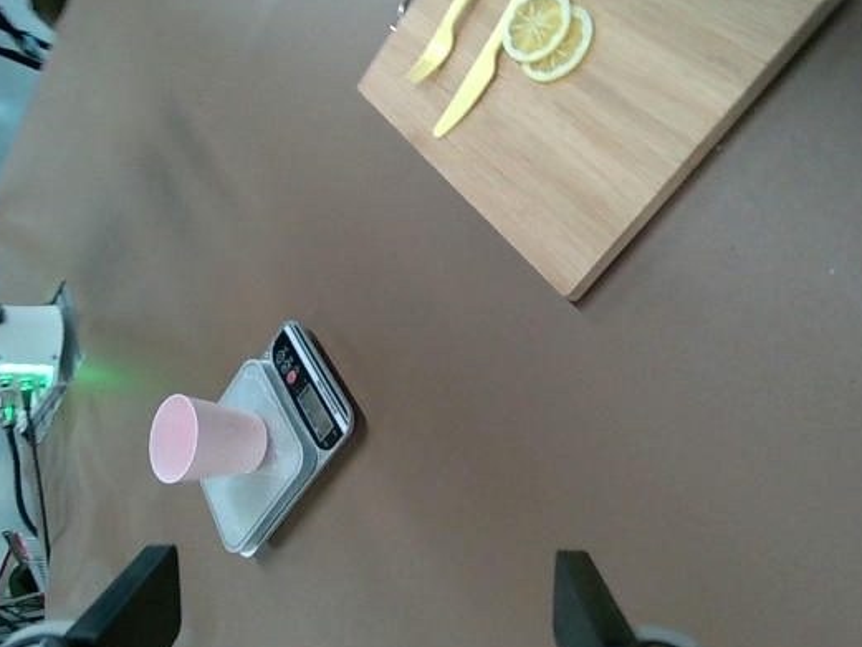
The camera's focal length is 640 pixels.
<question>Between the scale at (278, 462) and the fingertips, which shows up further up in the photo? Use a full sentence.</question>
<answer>In the photo, the scale at (278, 462) appears further up.</answer>
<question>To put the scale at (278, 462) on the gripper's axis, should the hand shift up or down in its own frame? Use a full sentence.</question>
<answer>In the gripper's own frame, pointing straight at the scale at (278, 462) requires the gripper to move down.</answer>
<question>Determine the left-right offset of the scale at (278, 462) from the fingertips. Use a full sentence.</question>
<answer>The lateral shift required before the jaws line up with the scale at (278, 462) is 10.9 cm to the left.</answer>
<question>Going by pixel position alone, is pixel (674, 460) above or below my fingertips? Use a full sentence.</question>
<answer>In the photo, pixel (674, 460) is above the fingertips.</answer>
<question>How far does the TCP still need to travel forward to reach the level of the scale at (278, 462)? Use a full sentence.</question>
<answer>The along-axis distance from the fingertips to the scale at (278, 462) works out to 41.2 cm.</answer>
